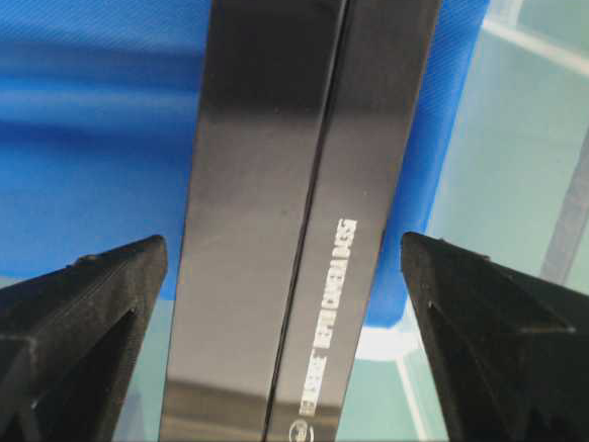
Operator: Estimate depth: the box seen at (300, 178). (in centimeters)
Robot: Approx. 16.9 centimeters
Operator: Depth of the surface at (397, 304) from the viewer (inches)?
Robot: Approx. 11.1 inches
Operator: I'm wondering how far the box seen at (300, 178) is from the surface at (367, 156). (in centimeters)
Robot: Approx. 1.8 centimeters
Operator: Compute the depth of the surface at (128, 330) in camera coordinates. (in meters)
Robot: Approx. 0.135 meters
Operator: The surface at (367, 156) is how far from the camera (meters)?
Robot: Approx. 0.167 meters
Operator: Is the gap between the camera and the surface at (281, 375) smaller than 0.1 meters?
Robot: No
